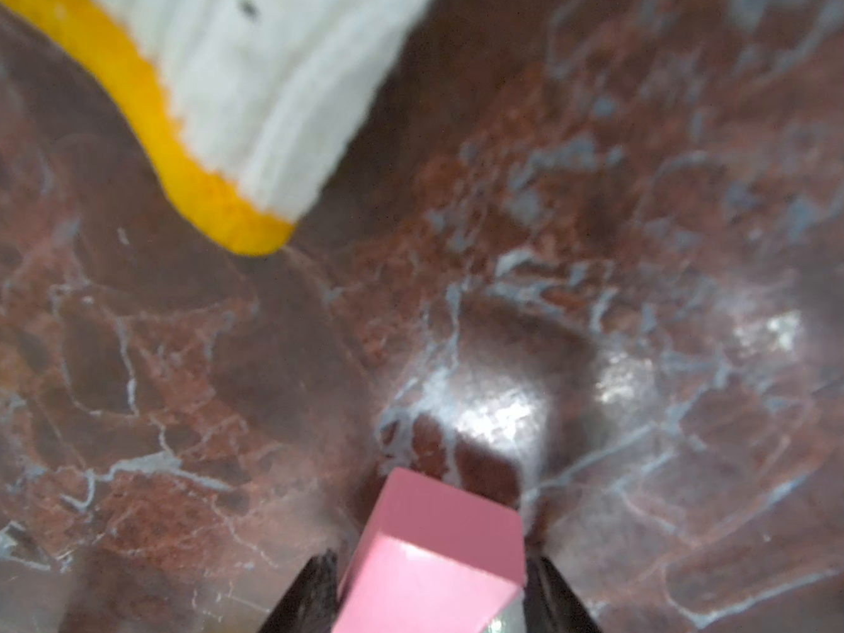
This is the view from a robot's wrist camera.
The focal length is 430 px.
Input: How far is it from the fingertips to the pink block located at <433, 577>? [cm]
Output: 1.5 centimeters.
